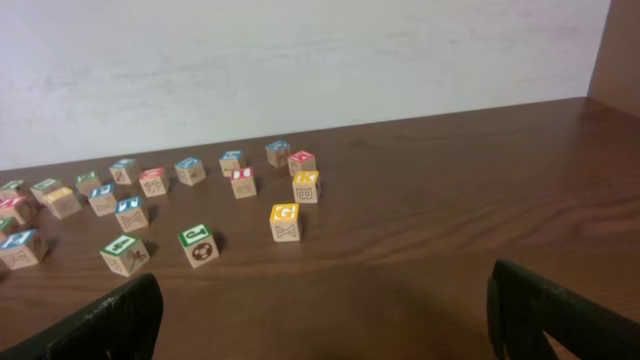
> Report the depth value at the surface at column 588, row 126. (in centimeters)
51.5
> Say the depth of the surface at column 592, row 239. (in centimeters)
31.5
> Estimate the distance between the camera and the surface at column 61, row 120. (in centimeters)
57.6
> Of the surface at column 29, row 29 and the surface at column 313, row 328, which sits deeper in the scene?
surface at column 29, row 29
